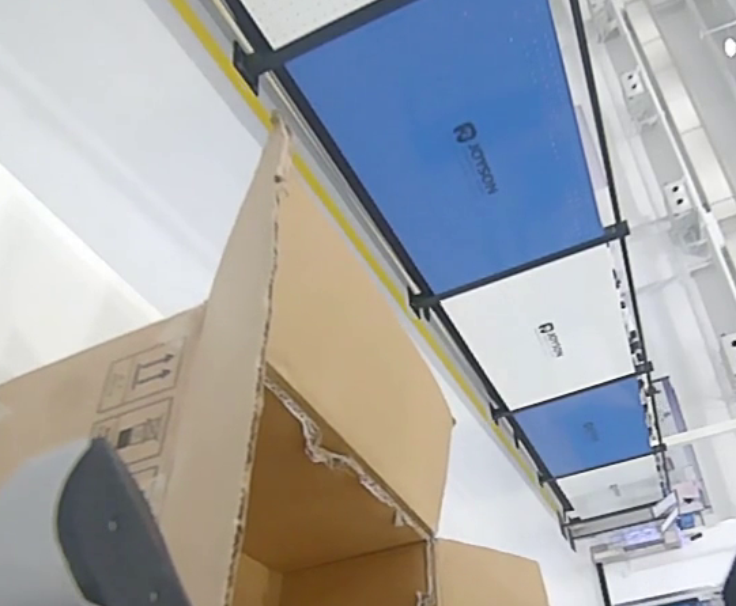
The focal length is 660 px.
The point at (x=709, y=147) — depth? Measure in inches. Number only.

281

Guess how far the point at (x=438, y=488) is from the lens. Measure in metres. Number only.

0.54

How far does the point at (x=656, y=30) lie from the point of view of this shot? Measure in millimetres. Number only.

7519

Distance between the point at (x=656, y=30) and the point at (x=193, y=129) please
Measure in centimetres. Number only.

701

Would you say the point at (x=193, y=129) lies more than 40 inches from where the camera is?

Yes.

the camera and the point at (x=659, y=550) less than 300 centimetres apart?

No.

